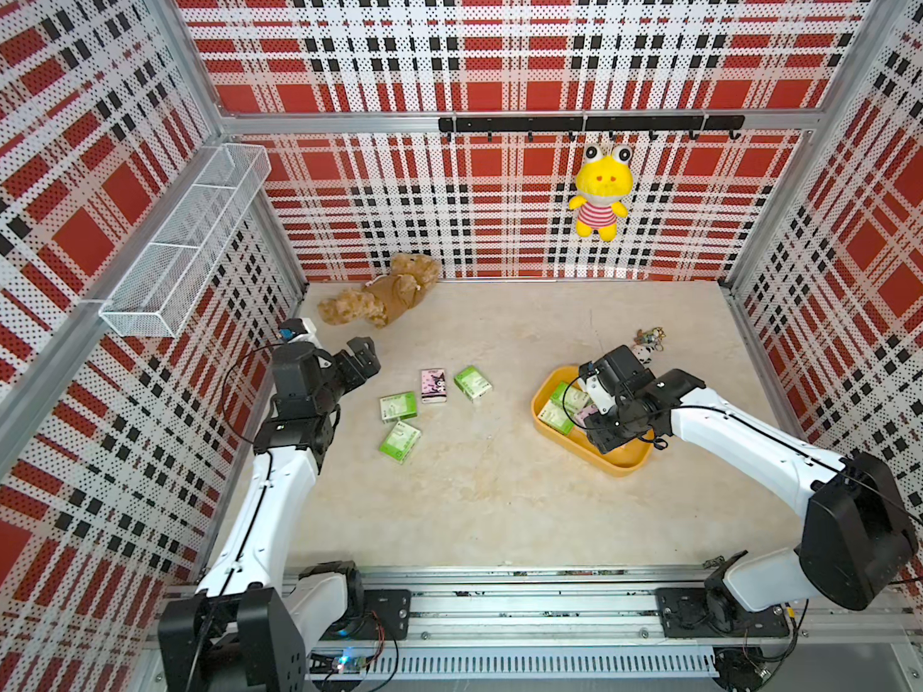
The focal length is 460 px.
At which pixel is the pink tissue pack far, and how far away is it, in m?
(433, 382), 1.012 m
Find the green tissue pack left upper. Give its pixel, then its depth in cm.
(400, 406), 97.3 cm
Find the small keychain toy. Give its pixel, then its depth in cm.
(656, 335), 110.5 cm
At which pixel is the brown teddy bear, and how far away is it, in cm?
(410, 277), 106.9 cm
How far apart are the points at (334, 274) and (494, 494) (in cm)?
75.6
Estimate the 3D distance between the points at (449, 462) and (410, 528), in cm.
14.0
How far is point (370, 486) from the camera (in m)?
0.90
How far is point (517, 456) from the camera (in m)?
0.94
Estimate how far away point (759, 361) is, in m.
1.11
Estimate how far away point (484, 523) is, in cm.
84.9
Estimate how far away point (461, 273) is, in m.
1.28
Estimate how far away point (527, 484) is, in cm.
89.7
